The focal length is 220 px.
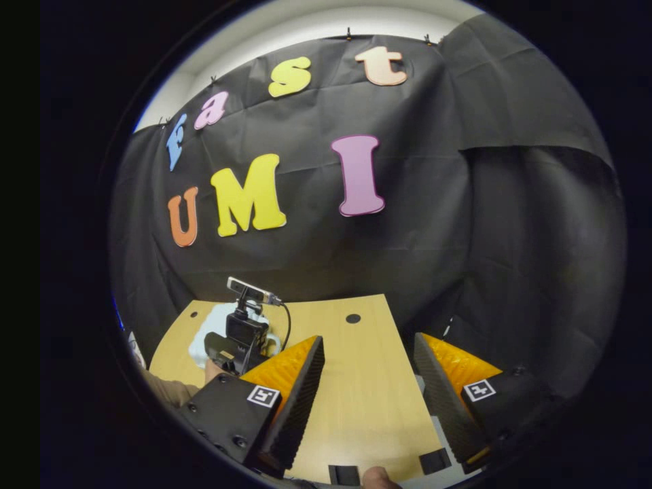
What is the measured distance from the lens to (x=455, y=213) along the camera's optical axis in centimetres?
77.6

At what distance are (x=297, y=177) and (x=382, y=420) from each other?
35.18 inches

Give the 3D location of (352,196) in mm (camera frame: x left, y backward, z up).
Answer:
(-92, -783, 197)

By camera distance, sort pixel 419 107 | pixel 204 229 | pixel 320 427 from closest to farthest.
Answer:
pixel 320 427, pixel 419 107, pixel 204 229

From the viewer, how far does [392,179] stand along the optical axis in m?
0.77

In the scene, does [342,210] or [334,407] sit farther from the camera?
[342,210]

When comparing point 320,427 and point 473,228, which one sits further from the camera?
point 473,228

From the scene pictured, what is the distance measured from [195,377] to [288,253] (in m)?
0.66

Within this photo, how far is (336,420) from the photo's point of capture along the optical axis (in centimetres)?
38.1

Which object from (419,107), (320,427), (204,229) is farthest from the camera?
(204,229)

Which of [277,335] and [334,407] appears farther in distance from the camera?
[277,335]

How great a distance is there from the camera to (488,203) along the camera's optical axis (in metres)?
0.66

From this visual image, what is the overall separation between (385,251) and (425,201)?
0.898 ft

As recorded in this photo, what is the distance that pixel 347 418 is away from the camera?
15.08 inches

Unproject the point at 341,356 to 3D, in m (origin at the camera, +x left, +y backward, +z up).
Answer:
(-0.038, -0.609, -0.391)

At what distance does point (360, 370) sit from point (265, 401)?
1.943ft

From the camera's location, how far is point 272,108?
0.72 metres

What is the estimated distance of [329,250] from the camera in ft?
2.81

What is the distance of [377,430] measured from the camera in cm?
32.7

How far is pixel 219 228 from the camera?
0.86m

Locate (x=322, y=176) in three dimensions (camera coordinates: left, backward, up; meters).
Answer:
(0.020, -0.778, 0.278)

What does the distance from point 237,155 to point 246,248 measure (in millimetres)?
434

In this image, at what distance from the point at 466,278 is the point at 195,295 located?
134.5 centimetres
